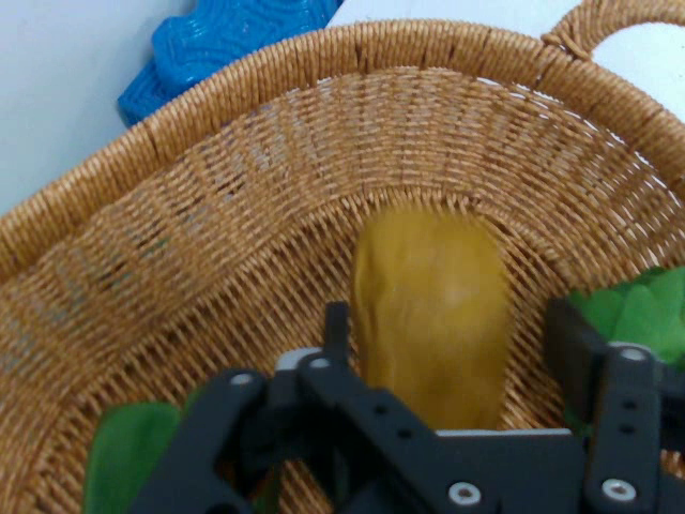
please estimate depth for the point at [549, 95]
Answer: Its depth is about 29.5 centimeters.
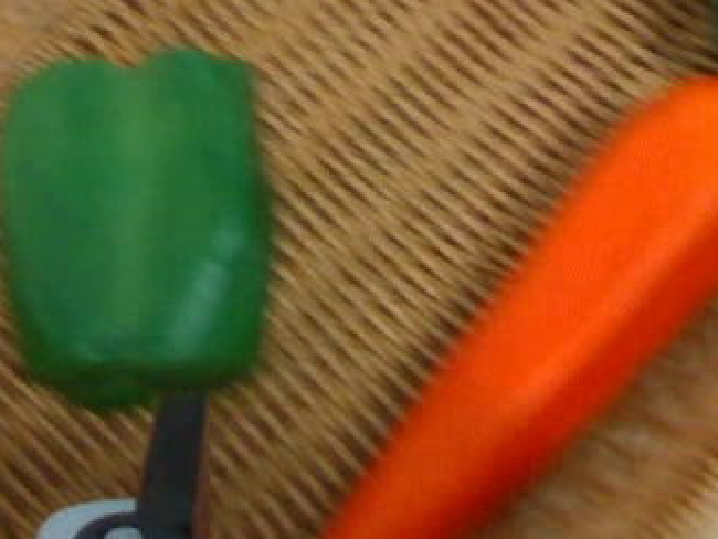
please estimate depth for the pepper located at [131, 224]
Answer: Its depth is about 28.6 centimeters.
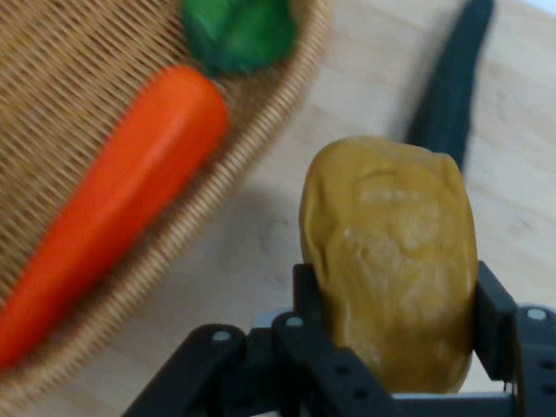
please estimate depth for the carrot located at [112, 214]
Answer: Its depth is about 30.1 centimeters.
